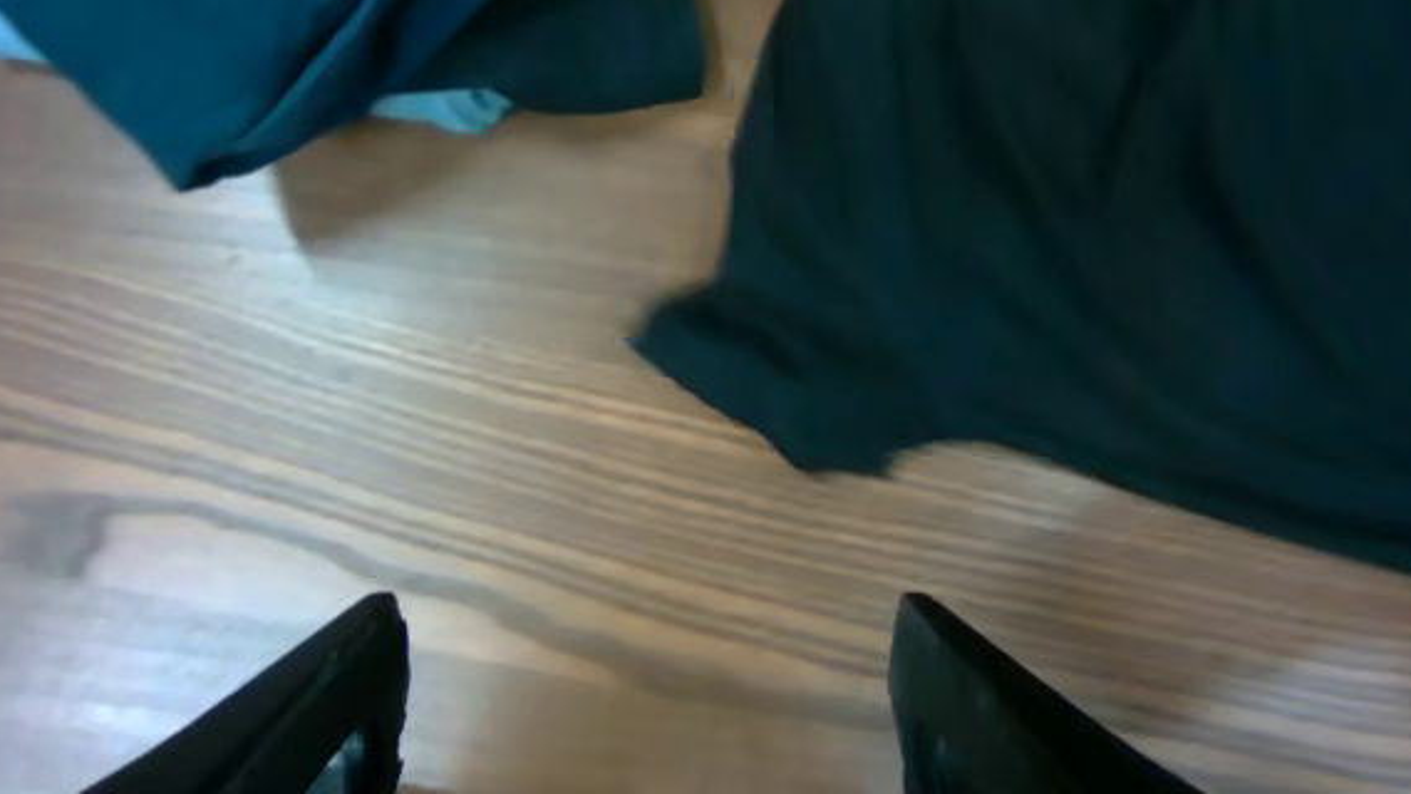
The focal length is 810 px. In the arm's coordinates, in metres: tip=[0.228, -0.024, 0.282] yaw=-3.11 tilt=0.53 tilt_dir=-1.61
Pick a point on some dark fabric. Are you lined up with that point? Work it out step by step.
Dark fabric: at (234, 16)
Where the gripper would land: (631, 461)
Gap right in the picture ≈ -0.141 m
Gap up in the picture ≈ 0.162 m
Picture right, in the arm's axes = (cos(yaw), sin(yaw)) = (cos(-3.11), sin(-3.11)) = (-1.000, -0.032)
Picture up, in the arm's axes = (-sin(yaw), cos(yaw)) = (0.032, -1.000)
Move = gap right * picture right + gap up * picture up = -0.141 * (-1.000, -0.032) + 0.162 * (0.032, -1.000) = (0.146, -0.157) m
Goal = tip + move = (0.228, -0.024) + (0.146, -0.157) = (0.374, -0.181) m
Length of the move = sqrt(0.146^2 + (-0.157)^2) = 0.214 m
Lined up (within 0.02 m)? 0.214 >= 0.02, so no
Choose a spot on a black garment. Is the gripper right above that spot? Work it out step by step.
Black garment: at (1087, 259)
Where the gripper would land: (631, 461)
Gap right in the picture ≈ 0.220 m
Gap up in the picture ≈ 0.099 m
Picture right, in the arm's axes = (cos(yaw), sin(yaw)) = (cos(-3.11), sin(-3.11)) = (-1.000, -0.032)
Picture up, in the arm's axes = (-sin(yaw), cos(yaw)) = (0.032, -1.000)
Move = gap right * picture right + gap up * picture up = 0.220 * (-1.000, -0.032) + 0.099 * (0.032, -1.000) = (-0.217, -0.106) m
Goal = tip + move = (0.228, -0.024) + (-0.217, -0.106) = (0.011, -0.130) m
Length of the move = sqrt((-0.217)^2 + (-0.106)^2) = 0.242 m
Lined up (within 0.02 m)? 0.242 >= 0.02, so no
